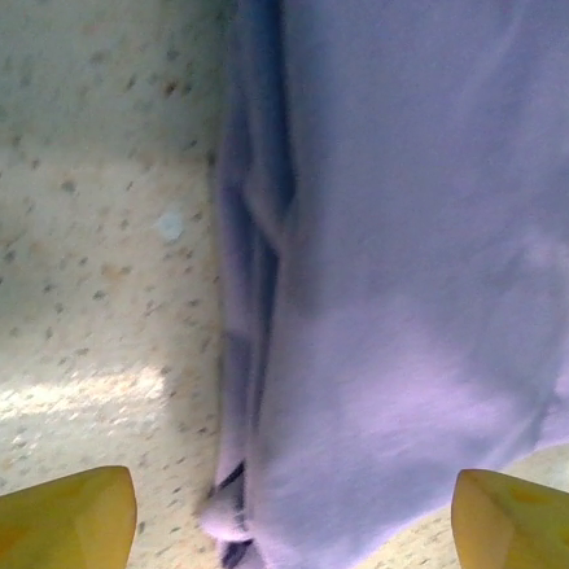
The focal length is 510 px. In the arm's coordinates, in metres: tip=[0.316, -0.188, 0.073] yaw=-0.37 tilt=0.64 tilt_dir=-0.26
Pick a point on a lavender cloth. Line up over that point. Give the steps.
Lavender cloth: pixel (442, 368)
Spot straight below the gripper: (159, 363)
Offset right in the image: about 0.082 m
Offset up in the image: about -0.015 m
Image right, in the arm's axes = (cos(yaw), sin(yaw)) = (cos(-0.37), sin(-0.37)) = (0.932, -0.362)
Image up, in the arm's axes = (-sin(yaw), cos(yaw)) = (0.362, 0.932)
Move = offset right * image right + offset up * image up = 0.082 * (0.932, -0.362) + (-0.015) * (0.362, 0.932) = (0.071, -0.044) m
Target = tip + move = (0.316, -0.188) + (0.071, -0.044) = (0.387, -0.232) m
Distance to move = sqrt(0.071^2 + (-0.044)^2) = 0.084 m
Lined up already (within 0.02 m)? 0.084 >= 0.02, so no
